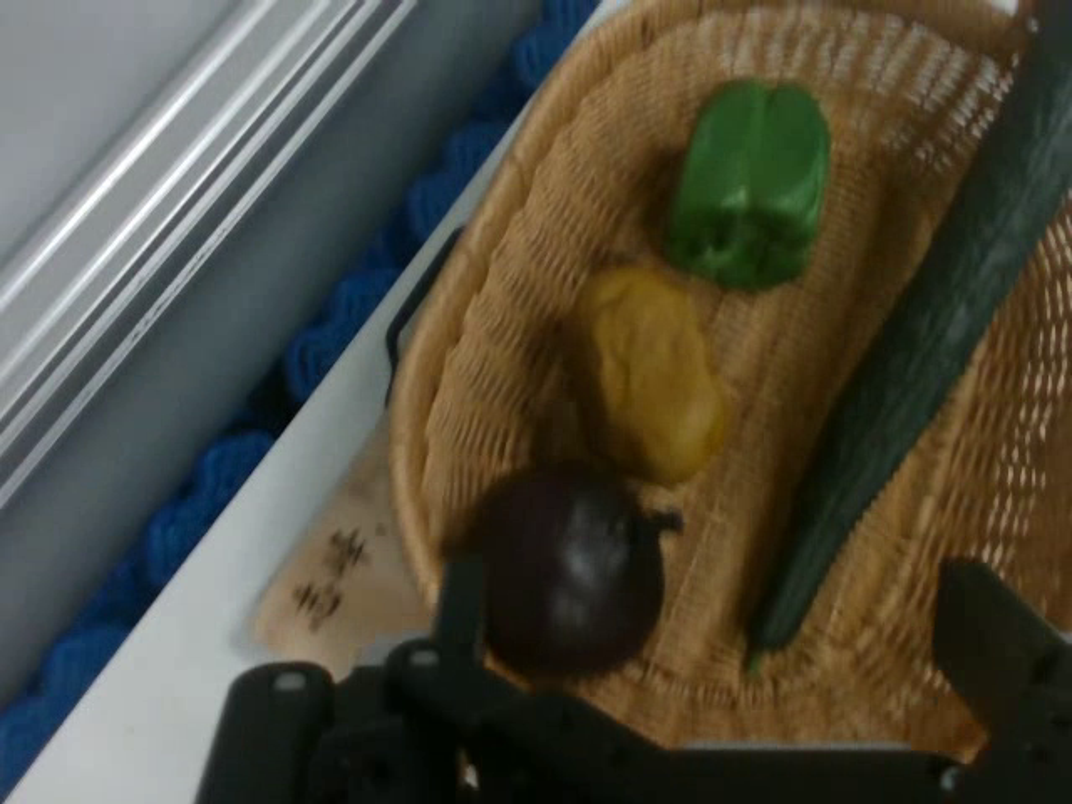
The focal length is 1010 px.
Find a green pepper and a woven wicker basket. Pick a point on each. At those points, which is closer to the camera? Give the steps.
Green pepper: at (746, 208), depth ≈ 42.2 cm
Woven wicker basket: at (910, 79), depth ≈ 48.9 cm
Compare the depths: 42.2 < 48.9
Closer: green pepper
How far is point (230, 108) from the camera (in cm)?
58.6
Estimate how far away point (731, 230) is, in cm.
43.2
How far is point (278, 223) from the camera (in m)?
0.696
